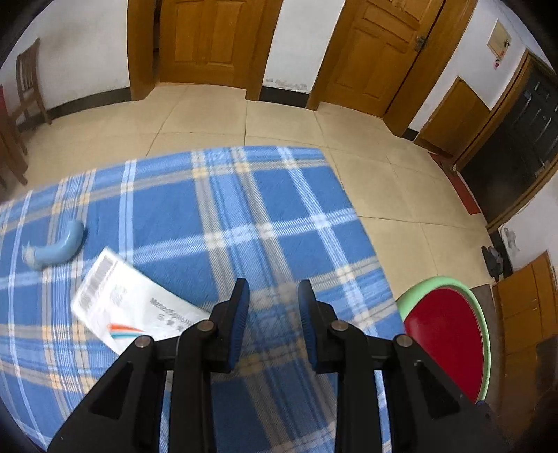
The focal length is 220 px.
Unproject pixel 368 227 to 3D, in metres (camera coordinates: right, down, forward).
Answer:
(0.431, -0.015, 0.936)

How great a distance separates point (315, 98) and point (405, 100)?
0.89m

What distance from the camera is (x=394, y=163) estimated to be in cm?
131.7

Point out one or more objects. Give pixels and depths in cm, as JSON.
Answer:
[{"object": "white medicine box", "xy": [139, 307], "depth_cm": 9.4}]

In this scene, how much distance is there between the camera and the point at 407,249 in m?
0.92

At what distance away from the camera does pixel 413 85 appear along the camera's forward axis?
1.26 metres

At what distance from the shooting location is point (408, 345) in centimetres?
6.1

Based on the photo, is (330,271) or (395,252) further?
(395,252)

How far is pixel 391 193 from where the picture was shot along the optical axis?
1119mm

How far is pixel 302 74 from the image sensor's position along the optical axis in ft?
3.83

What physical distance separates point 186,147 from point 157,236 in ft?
3.26

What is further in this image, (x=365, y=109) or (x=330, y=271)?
(x=365, y=109)

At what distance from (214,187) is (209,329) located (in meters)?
0.12

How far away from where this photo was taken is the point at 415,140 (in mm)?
1645

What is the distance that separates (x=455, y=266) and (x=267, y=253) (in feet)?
4.54

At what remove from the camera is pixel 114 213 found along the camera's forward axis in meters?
0.14

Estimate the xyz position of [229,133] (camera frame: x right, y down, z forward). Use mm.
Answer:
(-258, -530, 1072)

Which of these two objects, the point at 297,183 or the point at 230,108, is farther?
the point at 230,108
